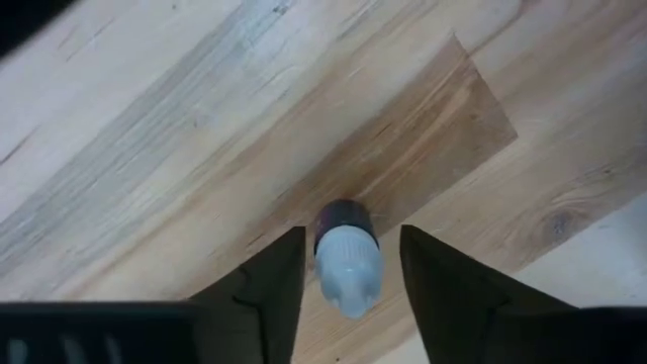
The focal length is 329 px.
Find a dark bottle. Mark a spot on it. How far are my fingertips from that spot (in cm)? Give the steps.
Where the fingertips would meet: at (356, 242), depth ≈ 11.0 cm
Dark bottle: at (347, 252), depth ≈ 8.6 cm
Ahead = object depth - fingertip depth = 8.6 - 11.0 = -2.4 cm
Right of the fingertips ≈ -0.5 cm
Down from the fingertips ≈ -0.2 cm
Total distance = √(ahead² + right² + down²) = √((-2.4)² + (-0.5)² + (-0.2)²) = 2.5 cm
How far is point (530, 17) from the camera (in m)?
0.100
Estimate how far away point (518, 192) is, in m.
0.115
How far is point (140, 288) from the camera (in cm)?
12.7
